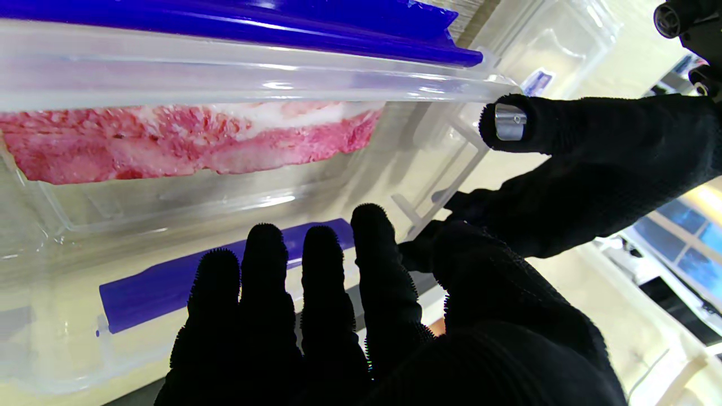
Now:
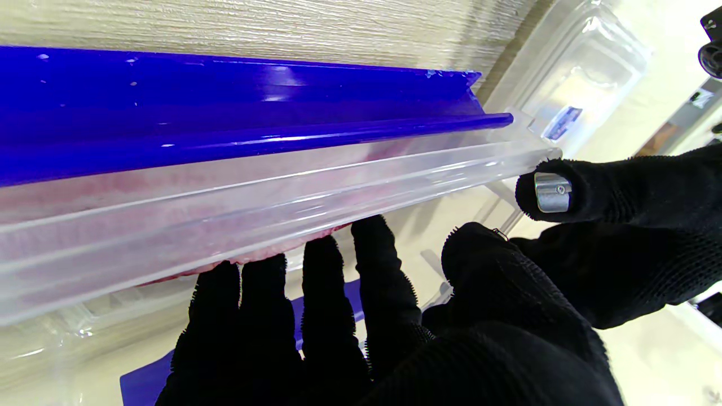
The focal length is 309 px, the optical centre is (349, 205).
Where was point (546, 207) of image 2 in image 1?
[504, 135]
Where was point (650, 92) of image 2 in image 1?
[616, 72]
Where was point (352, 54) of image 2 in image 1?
out of view
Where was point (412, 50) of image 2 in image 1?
out of view
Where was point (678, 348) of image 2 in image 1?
[614, 313]
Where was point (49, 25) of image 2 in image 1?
out of view
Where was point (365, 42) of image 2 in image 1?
out of view
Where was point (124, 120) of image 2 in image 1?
out of view
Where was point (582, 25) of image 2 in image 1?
out of view
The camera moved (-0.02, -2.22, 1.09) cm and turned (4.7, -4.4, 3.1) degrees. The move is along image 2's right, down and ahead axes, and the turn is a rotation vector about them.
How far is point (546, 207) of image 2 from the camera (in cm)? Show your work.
In image 1: (504, 135)
Lens distortion: small
Without the rotation = (504, 135) rotated by (-4.7, 4.4, -3.1) degrees = (529, 150)
Shift in y = 150 - 207 = -57 px
Pixels from centre = 150 - 205 = -55 px
Depth = (focal length * move down - pixels from centre * move ahead) / shift = (309 * (-2.22) - (-55) * 1.09) / (-57) = (-685.98 - (-59.95)) / (-57) = -626.03 / (-57) = 11.0 cm
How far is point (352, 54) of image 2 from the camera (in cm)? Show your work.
In image 1: out of view, so can't triangulate
Depth ≈ 12.0 cm
